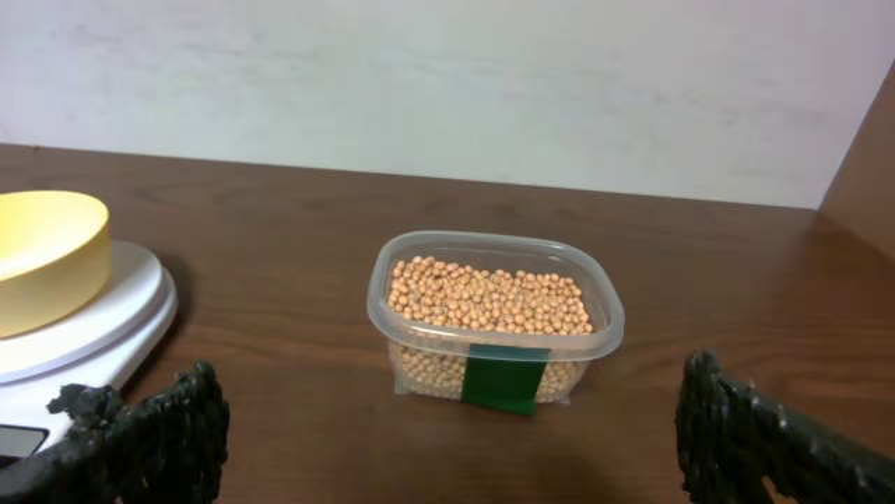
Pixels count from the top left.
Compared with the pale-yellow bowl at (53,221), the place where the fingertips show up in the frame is lower.
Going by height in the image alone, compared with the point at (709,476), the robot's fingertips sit higher.
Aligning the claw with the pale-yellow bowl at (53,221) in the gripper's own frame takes 28 cm left and 4 cm down.
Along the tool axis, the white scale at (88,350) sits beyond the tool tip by 14 cm.
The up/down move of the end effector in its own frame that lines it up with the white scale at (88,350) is 9 cm down.
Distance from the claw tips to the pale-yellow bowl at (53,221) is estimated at 36 cm.
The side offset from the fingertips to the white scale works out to 21 cm left.
